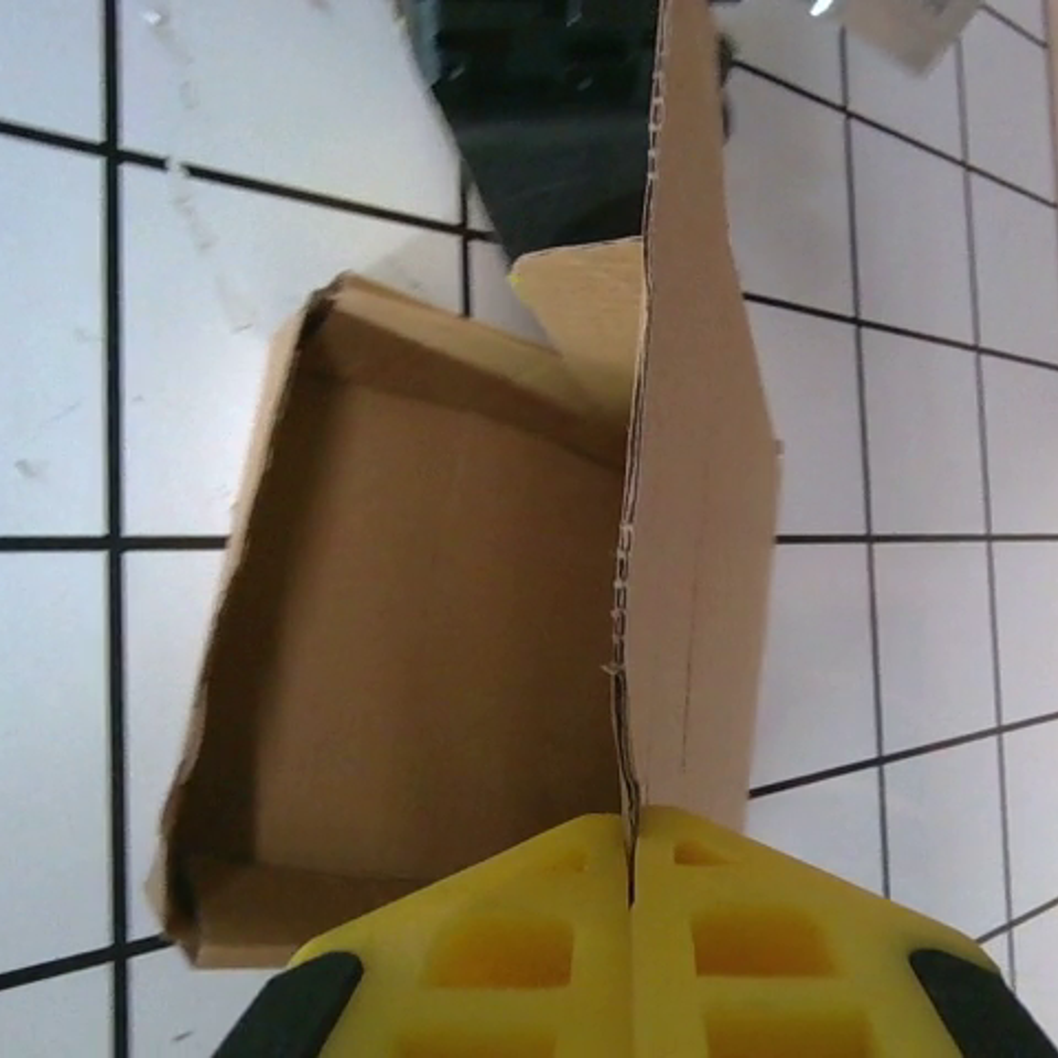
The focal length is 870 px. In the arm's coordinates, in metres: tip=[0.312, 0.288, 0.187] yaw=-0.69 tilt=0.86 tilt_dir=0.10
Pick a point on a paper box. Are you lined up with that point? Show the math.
Paper box: pixel (455, 640)
Where the gripper would land if lowered vertically: (208, 734)
Offset right in the picture ~ 0.070 m
Offset up in the picture ~ 0.022 m
Picture right, in the arm's axes = (cos(yaw), sin(yaw)) = (cos(-0.69), sin(-0.69)) = (0.771, -0.637)
Picture up, in the arm's axes = (-sin(yaw), cos(yaw)) = (0.637, 0.771)
Move = offset right * picture right + offset up * picture up = 0.070 * (0.771, -0.637) + 0.022 * (0.637, 0.771) = (0.068, -0.028) m
Goal = tip + move = (0.312, 0.288) + (0.068, -0.028) = (0.380, 0.260) m
Distance to move = sqrt(0.068**2 + (-0.028)**2) = 0.074 m
Lined up (within 0.02 m)? 0.074 >= 0.02, so no
